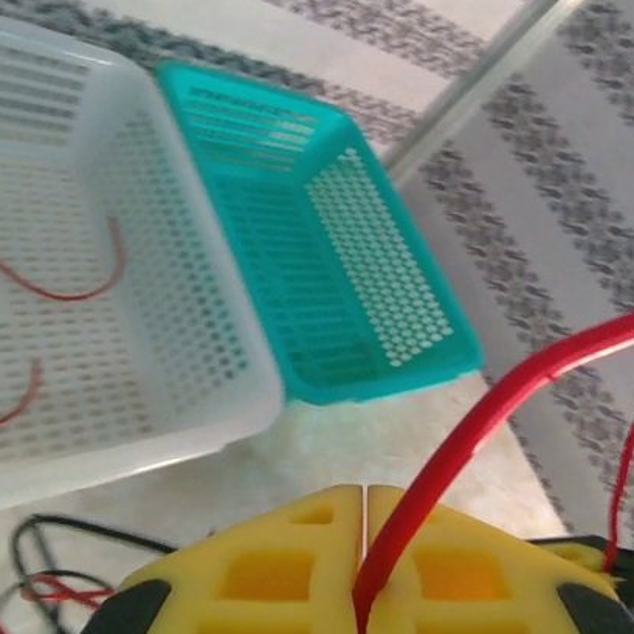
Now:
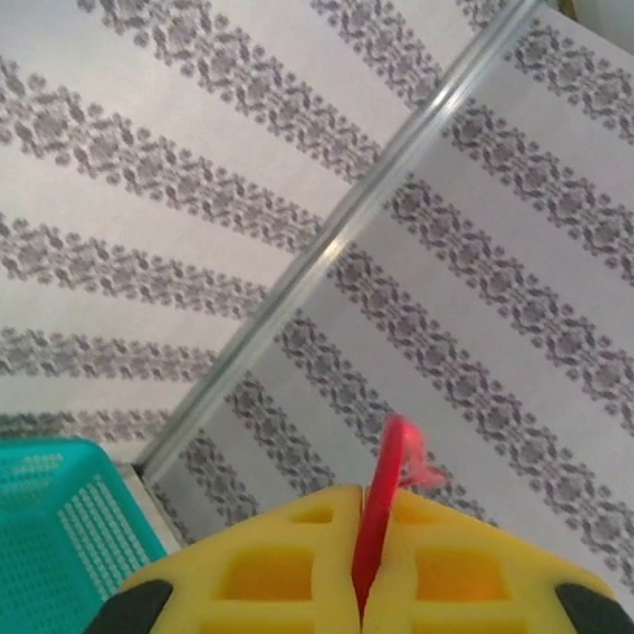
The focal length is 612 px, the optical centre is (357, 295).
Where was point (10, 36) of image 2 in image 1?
out of view
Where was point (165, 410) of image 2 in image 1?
[413, 111]
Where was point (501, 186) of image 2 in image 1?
out of view
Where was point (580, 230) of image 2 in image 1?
out of view
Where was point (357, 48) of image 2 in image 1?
out of view
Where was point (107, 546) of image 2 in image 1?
[357, 222]
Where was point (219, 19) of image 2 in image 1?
out of view
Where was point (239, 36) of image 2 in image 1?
out of view
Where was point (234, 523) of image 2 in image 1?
[474, 244]
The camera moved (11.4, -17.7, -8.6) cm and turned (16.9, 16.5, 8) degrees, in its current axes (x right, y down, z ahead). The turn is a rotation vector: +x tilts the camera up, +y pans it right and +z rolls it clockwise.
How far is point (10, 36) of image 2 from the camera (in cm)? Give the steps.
In image 1: out of view, so can't triangulate
Estimated depth ≈ 46.7 cm
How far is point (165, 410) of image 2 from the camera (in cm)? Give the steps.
In image 1: (413, 111)
Lens distortion: small
Corrected for the turn = (413, 111) rotated by (-16.9, -16.5, -8) degrees = (222, 302)
Shift in y = 302 - 410 = -108 px
Pixels from centre = 302 - 295 = 7 px
Depth = (focal length · move down - pixels from centre · move ahead) / shift = (612 · (-17.7) - 7 · (-8.6)) / (-108) = (-10832.4 - (-60.2)) / (-108) = -10772.2 / (-108) = 99.7 cm
